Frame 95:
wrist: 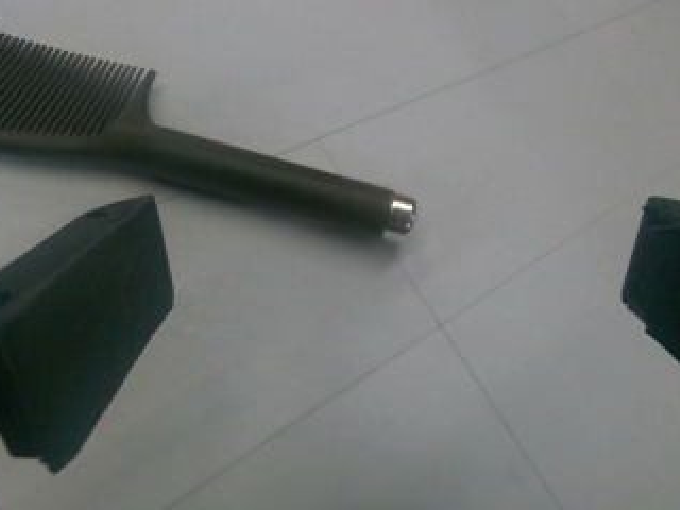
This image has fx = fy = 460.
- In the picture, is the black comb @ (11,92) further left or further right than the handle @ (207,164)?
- Left.
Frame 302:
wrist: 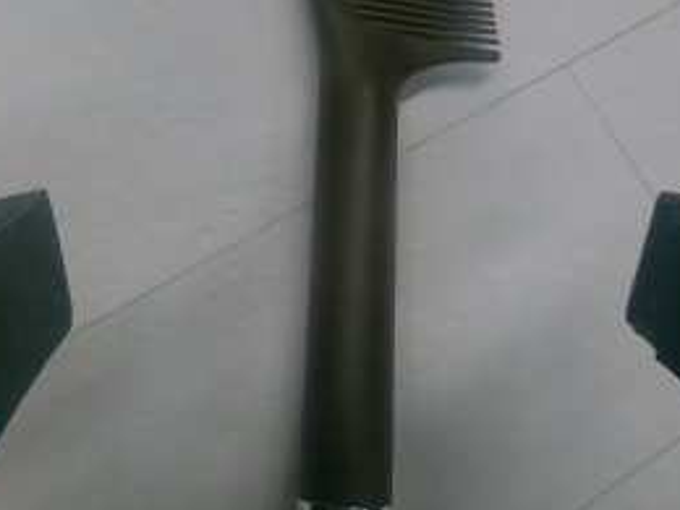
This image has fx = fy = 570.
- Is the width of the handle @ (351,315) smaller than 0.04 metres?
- Yes.
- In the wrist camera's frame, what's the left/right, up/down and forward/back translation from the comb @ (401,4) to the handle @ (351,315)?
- Left: 0.014 metres, then down: 0.076 metres, then back: 0.019 metres.
